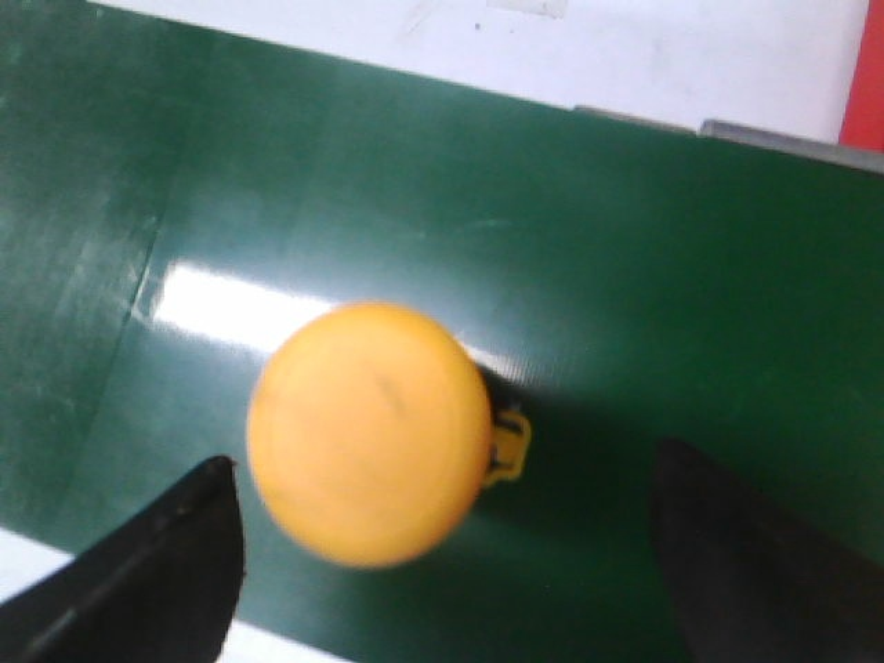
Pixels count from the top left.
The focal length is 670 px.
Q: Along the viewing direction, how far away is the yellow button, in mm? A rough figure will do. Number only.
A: 107
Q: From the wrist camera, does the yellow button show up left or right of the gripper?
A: left
